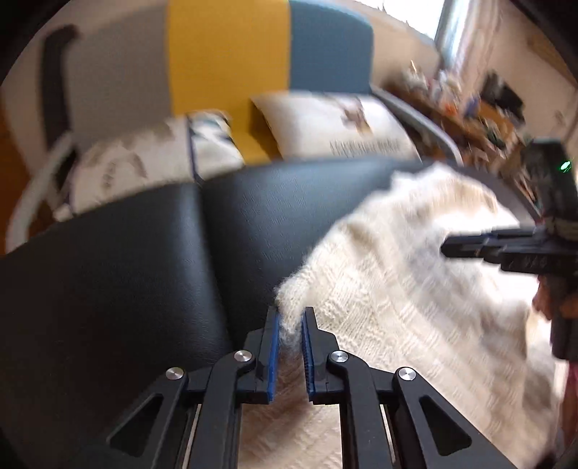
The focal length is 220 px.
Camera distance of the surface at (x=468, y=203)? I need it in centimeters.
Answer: Around 22.4 cm
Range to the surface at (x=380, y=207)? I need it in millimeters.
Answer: Around 197 mm
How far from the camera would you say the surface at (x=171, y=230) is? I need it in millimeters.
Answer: Around 203 mm
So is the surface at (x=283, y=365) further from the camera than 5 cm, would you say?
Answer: Yes
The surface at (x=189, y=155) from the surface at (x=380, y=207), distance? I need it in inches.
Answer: Around 16.4 in
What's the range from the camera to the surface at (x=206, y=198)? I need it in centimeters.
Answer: Around 23.2 cm
